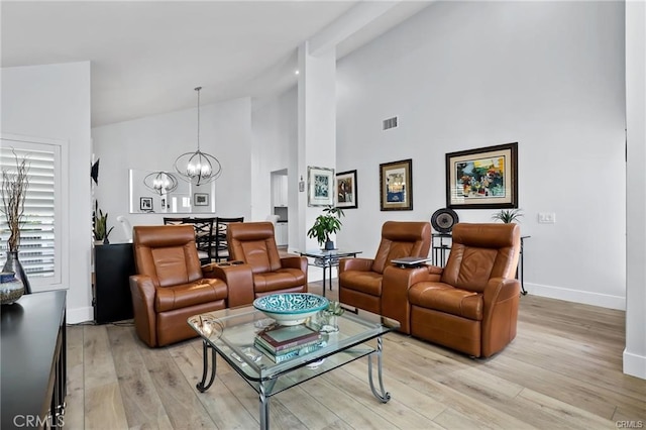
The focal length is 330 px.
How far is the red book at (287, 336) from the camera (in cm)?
181.5
